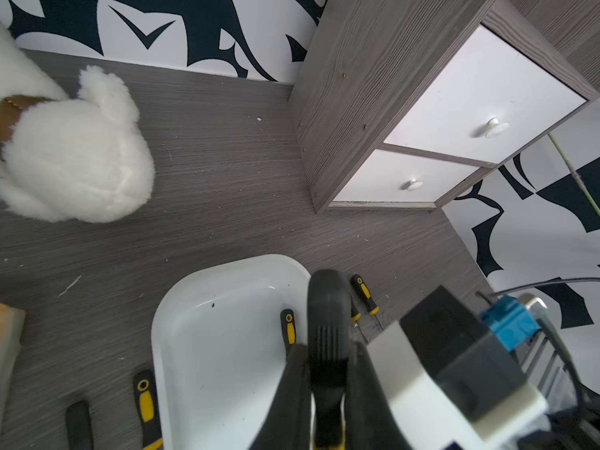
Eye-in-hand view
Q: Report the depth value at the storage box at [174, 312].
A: about 27.6 cm
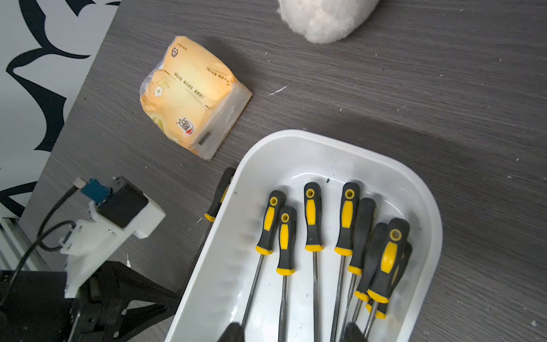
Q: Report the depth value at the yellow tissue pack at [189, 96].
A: about 31.9 cm
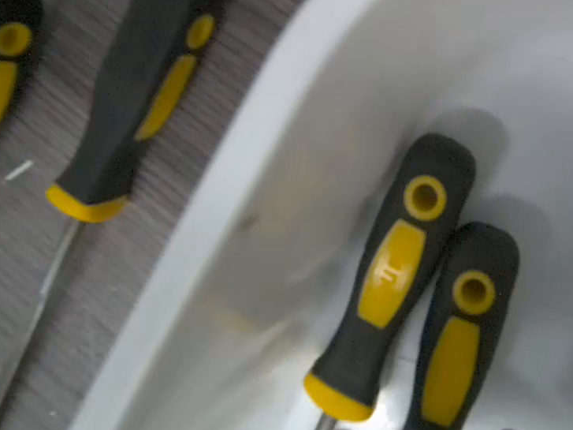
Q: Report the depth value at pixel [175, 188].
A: about 14.7 cm
